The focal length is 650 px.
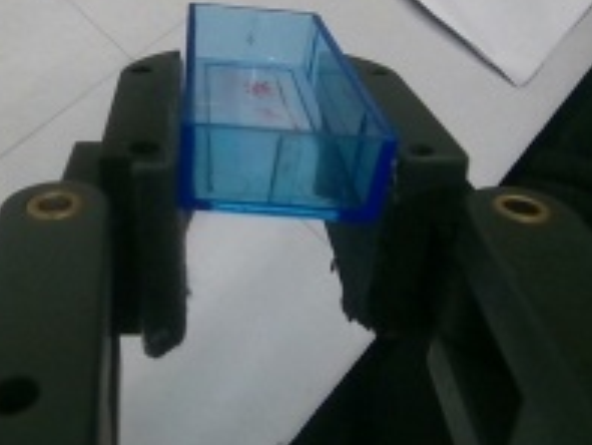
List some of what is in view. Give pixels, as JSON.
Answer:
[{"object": "cap", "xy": [280, 118]}]

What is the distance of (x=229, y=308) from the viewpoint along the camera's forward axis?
0.18 metres

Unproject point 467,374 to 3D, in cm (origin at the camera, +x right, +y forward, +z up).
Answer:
(2.0, 8.5, -1.8)

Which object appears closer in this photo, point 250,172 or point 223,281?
point 250,172

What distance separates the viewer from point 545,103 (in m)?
0.24

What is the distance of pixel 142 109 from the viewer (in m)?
0.09

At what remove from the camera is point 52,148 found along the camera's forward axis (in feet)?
0.58

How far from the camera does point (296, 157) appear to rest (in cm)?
8.8

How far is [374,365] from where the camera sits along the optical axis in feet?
0.61

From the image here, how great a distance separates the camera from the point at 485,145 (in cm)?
22.2

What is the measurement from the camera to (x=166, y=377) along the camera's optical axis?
0.17 meters

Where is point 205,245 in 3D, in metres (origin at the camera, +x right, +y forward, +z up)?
(-0.025, 0.182, -0.006)

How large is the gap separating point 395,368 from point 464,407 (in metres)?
0.11

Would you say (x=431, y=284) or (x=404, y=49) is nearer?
(x=431, y=284)

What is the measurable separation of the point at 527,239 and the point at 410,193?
0.01 meters

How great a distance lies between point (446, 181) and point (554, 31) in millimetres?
189

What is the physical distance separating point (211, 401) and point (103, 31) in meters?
0.12
